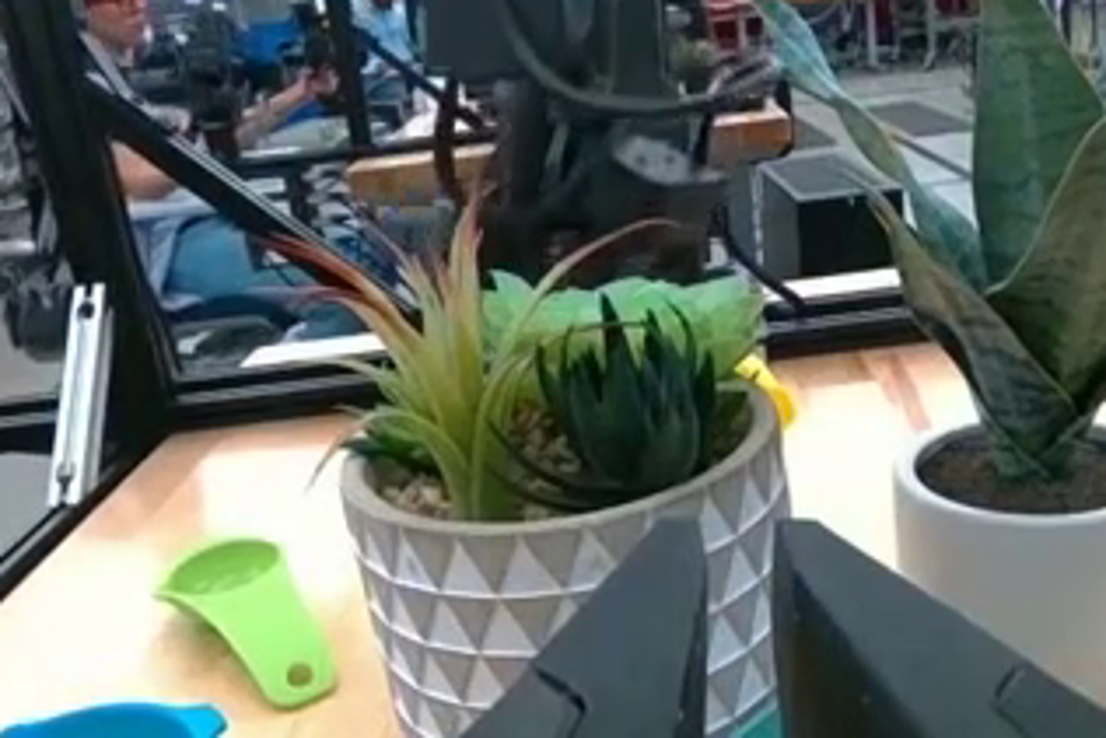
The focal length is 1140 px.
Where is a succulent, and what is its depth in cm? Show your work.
Pixel: (638, 407)
Endpoints: (530, 478), (700, 350)
Apparent size = sqrt((700 - 530)^2 + (478 - 350)^2) = 213 px
Real size: about 5.5 cm
Depth = focal length * real size / apparent size = 1140 * 5.5 / 213 = 29.4 cm
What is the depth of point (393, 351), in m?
0.304
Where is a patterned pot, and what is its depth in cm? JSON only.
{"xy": [477, 585], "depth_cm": 28.5}
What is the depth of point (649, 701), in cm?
6.9
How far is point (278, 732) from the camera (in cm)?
42.3
